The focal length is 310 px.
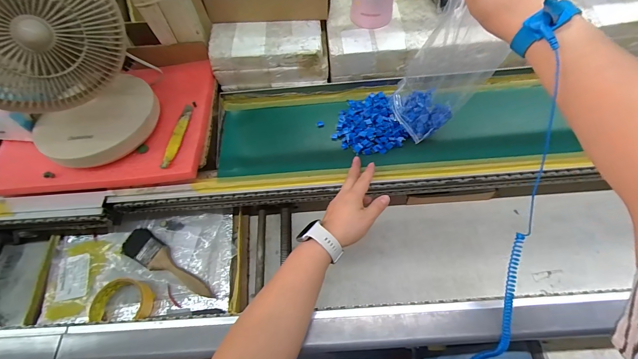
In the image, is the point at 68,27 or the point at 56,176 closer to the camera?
the point at 68,27

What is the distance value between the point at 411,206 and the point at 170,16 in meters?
0.562

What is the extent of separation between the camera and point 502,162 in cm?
49.6

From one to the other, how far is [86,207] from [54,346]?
199 millimetres

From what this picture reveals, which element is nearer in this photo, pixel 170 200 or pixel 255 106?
pixel 170 200

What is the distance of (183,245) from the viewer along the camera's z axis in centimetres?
55.0

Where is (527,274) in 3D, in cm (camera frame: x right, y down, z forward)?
(35.2, 16.1, 51.9)

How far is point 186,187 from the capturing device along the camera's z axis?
0.510 metres

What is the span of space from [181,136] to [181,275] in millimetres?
239

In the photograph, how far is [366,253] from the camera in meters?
0.557

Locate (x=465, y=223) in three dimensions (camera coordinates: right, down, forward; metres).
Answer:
(0.268, 0.080, 0.563)

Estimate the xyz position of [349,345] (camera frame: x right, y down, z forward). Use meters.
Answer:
(0.039, 0.211, 0.390)

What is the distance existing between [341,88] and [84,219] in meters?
0.502

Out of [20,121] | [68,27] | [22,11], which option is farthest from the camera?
[20,121]

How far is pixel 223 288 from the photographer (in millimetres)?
517

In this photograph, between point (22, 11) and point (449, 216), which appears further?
point (449, 216)

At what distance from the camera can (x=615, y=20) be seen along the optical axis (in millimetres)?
547

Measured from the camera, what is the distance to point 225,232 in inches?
22.18

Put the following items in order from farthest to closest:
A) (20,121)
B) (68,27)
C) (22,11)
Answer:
(20,121), (68,27), (22,11)

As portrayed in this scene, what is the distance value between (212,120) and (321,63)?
236 millimetres

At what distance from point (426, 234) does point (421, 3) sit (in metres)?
0.457

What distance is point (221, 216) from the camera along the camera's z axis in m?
0.573

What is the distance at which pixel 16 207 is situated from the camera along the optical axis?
0.529 meters
